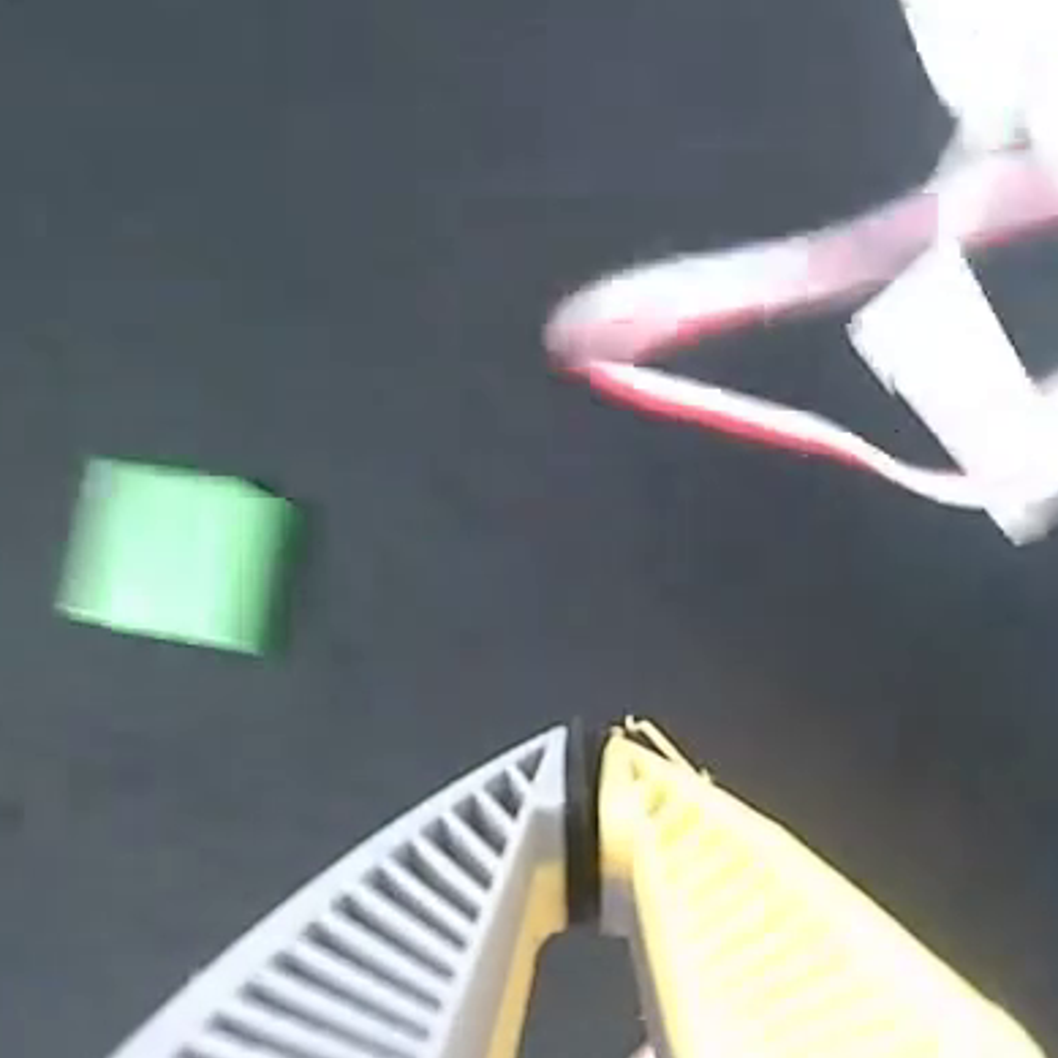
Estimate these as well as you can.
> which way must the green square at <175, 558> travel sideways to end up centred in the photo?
right
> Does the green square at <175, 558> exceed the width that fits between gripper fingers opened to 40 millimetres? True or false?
True
